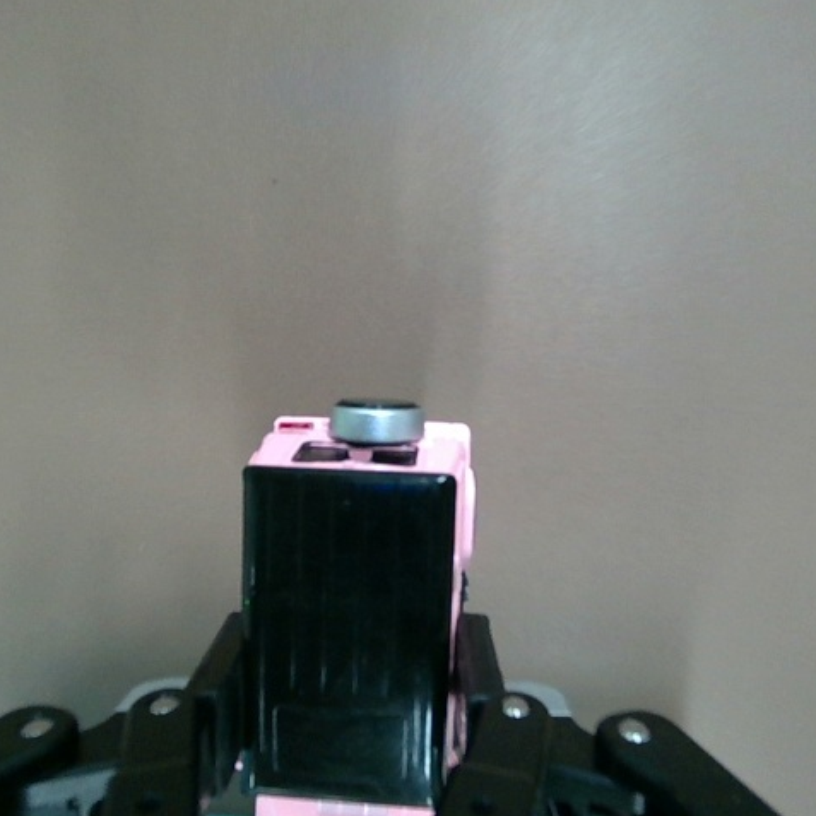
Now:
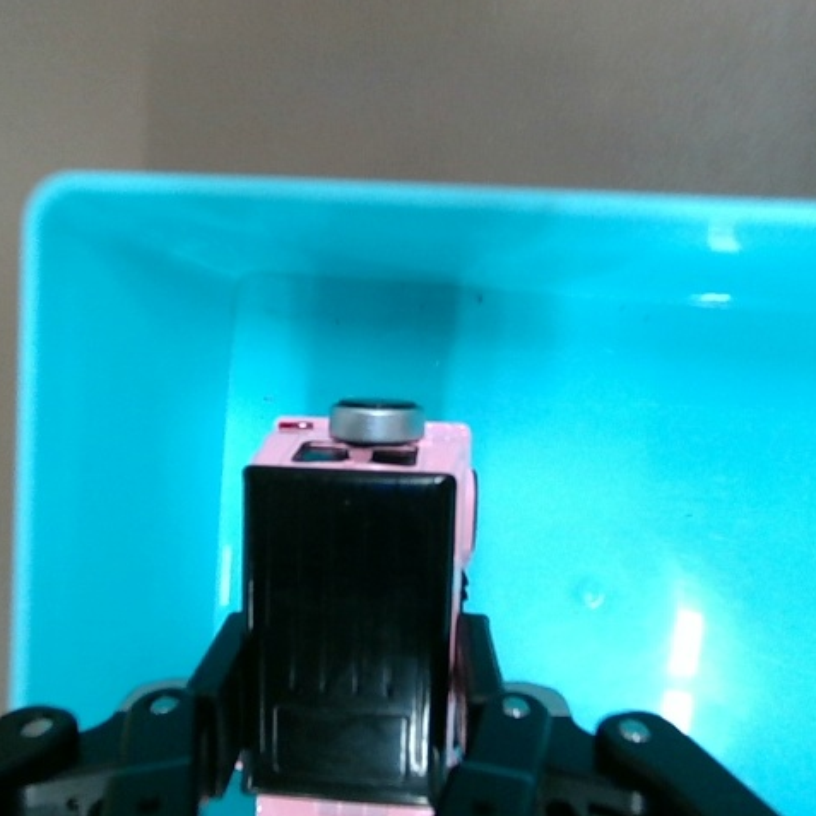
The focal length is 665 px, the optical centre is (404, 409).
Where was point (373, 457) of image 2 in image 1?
moved
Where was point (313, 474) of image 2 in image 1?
moved
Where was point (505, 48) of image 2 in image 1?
[145, 621]
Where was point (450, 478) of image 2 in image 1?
moved
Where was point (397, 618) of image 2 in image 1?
moved
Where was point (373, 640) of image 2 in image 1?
moved
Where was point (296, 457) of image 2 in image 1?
moved
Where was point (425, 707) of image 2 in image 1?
moved
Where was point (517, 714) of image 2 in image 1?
on the gripper
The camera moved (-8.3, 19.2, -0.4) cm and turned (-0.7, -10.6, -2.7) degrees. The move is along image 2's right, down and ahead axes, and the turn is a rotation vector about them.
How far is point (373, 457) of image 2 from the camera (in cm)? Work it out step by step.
In image 1: it moved, so can't triangulate
Depth ≈ 14.5 cm
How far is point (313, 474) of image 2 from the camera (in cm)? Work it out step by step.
In image 1: it moved, so can't triangulate
Depth ≈ 13.6 cm
